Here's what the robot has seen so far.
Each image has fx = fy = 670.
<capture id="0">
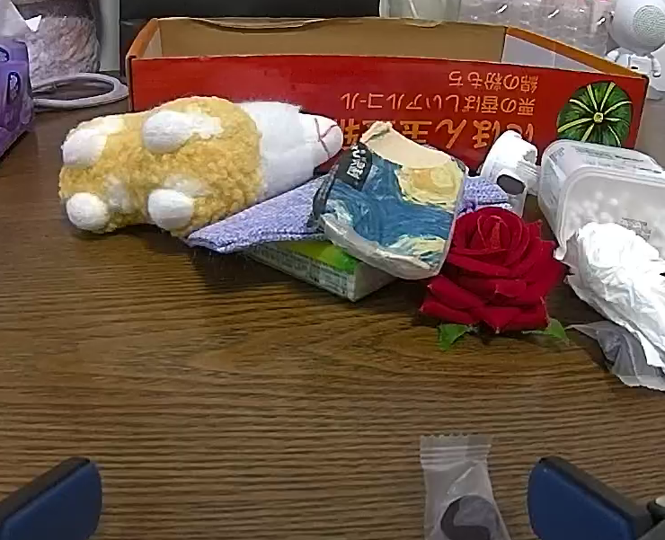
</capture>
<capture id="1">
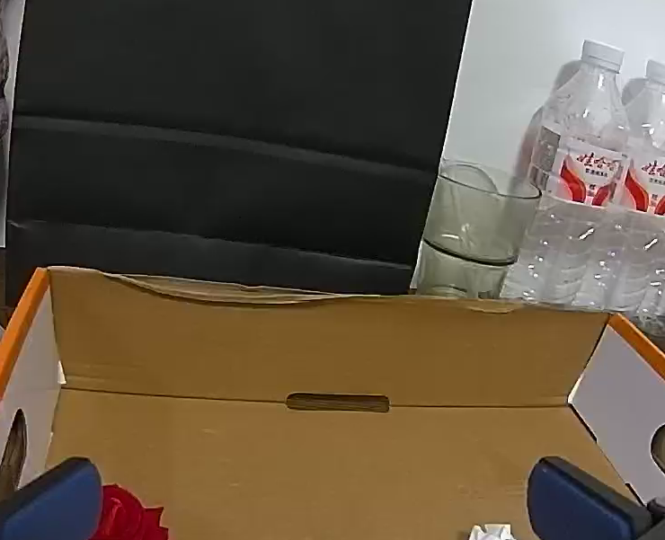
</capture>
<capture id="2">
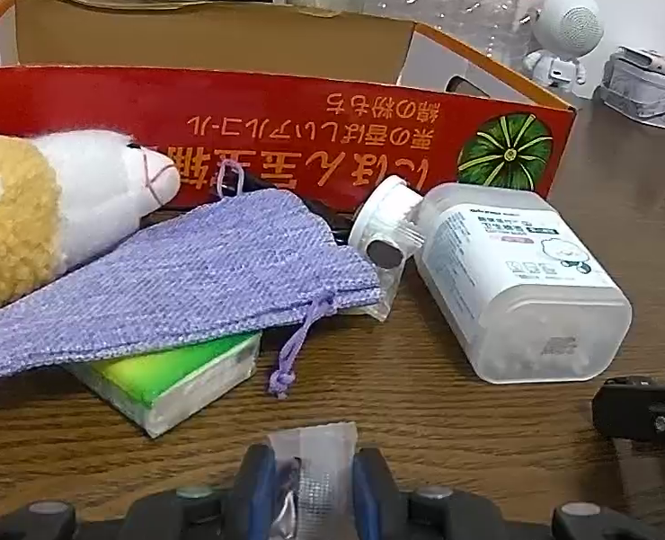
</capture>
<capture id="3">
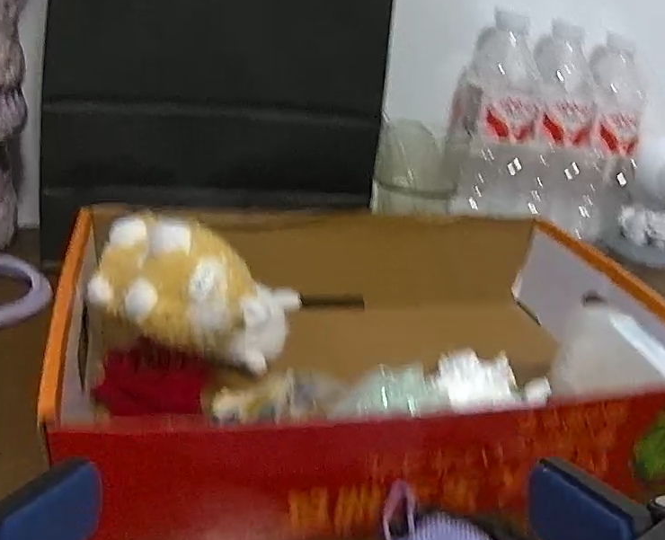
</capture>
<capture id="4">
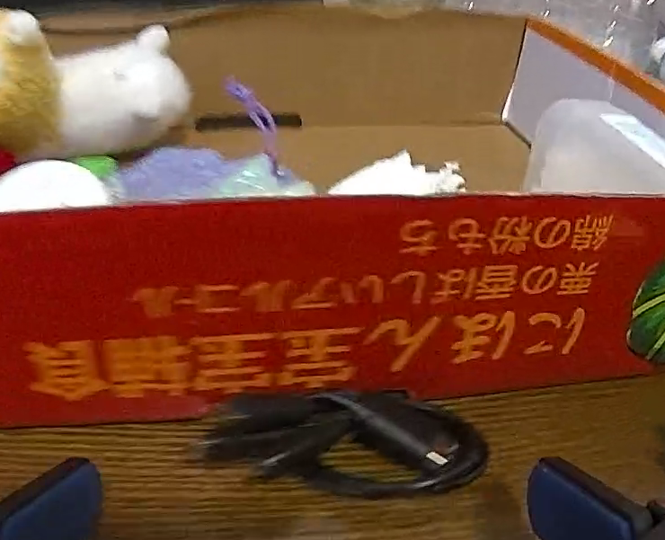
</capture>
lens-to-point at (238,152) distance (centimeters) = 33.8
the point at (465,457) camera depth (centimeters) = 16.7
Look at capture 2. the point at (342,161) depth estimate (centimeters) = 32.5
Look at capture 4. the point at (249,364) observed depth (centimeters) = 17.1
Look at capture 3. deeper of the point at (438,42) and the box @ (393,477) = point at (438,42)
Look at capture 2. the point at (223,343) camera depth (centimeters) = 20.2
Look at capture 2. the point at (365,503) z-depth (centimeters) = 11.1
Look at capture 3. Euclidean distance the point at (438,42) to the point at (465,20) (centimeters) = 3.4
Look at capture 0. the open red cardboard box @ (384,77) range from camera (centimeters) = 36.7
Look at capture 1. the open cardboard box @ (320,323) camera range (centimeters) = 34.7
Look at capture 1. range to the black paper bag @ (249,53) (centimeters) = 36.0
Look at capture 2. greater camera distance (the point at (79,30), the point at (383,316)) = point at (79,30)
